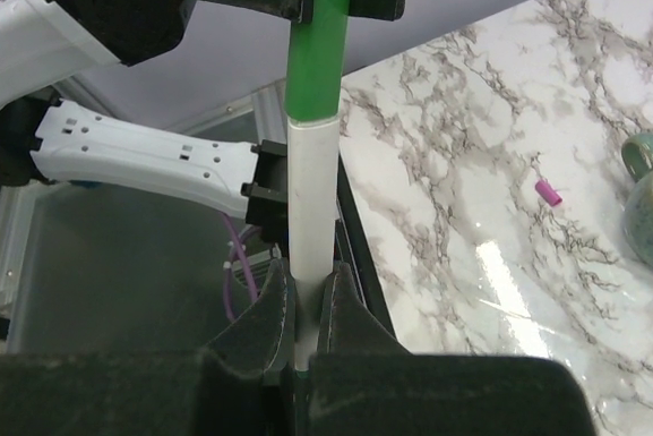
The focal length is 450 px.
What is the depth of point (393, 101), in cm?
61.3
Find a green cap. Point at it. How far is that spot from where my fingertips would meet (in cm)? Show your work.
Where the fingertips would meet: pixel (316, 273), depth ≈ 14.9 cm
Green cap: pixel (315, 67), depth ≈ 9.2 cm
Forward = object depth - fingertip depth = 9.2 - 14.9 = -5.7 cm
Right of the fingertips ≈ 0.2 cm
Down from the fingertips ≈ -5.0 cm
Distance = √(forward² + right² + down²) = √((-5.7)² + 0.2² + (-5.0)²) = 7.6 cm
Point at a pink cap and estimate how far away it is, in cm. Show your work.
Location: (547, 191)
Opposite edges: (537, 182), (558, 204)
Span in pixels = √((558 - 537)² + (204 - 182)²) = 30 px
Real span ≈ 3.2 cm
Depth = focal length × real span / span in pixels = 450 × 3.2 / 30 = 48.0 cm
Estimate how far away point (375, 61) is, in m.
0.695
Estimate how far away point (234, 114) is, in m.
0.697
